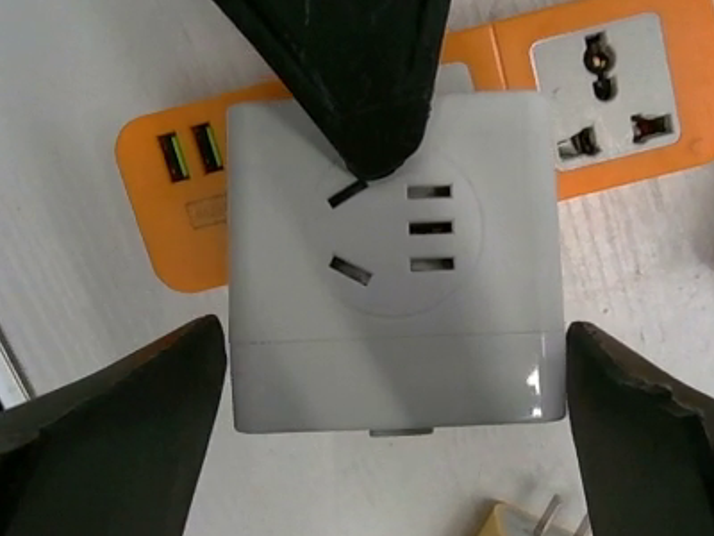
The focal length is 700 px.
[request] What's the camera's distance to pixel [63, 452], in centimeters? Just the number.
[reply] 9.0
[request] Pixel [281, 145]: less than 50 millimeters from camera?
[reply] Nope
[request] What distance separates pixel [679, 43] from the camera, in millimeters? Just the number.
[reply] 168
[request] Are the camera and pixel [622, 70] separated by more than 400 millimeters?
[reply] Nope
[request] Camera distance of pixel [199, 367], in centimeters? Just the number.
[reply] 14.1
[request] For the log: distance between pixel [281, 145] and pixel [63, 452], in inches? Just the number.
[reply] 2.4
